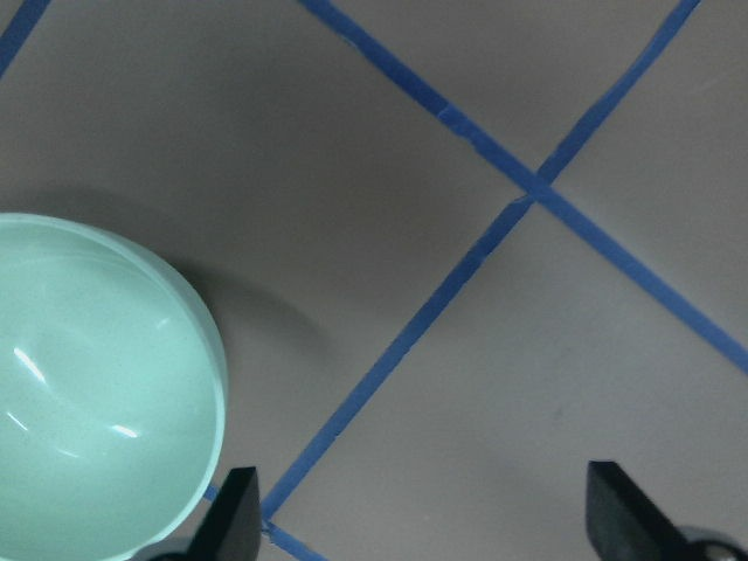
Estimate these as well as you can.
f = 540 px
the green bowl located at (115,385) side relative to gripper (left/right) - left
